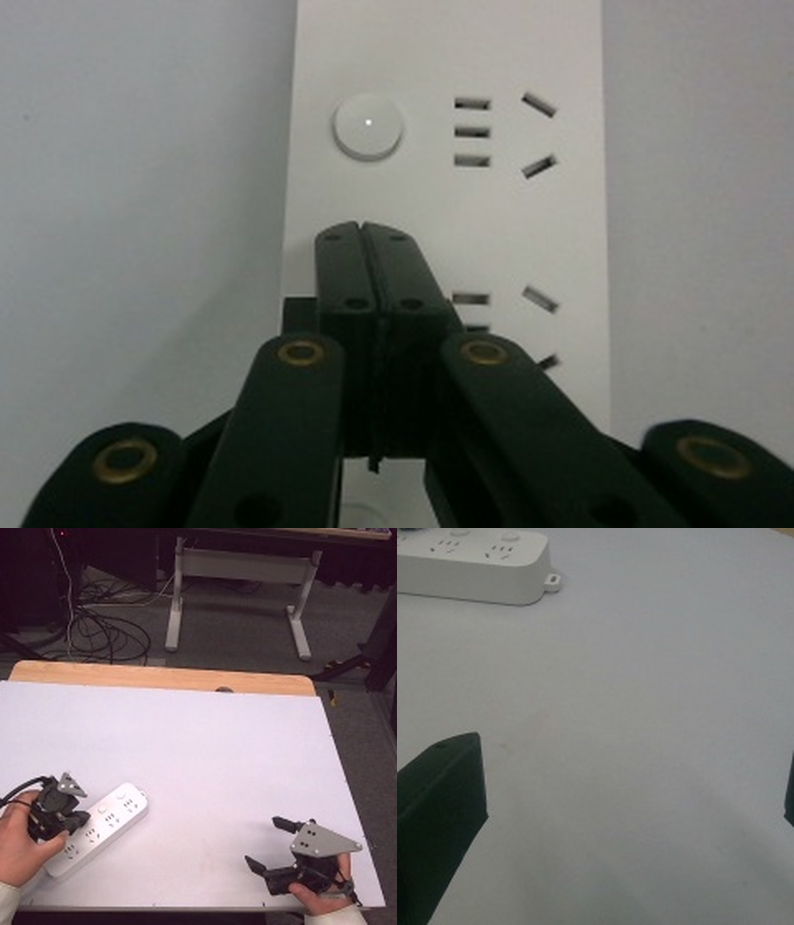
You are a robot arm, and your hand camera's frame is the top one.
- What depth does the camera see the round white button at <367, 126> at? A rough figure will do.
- The depth is 11 cm.
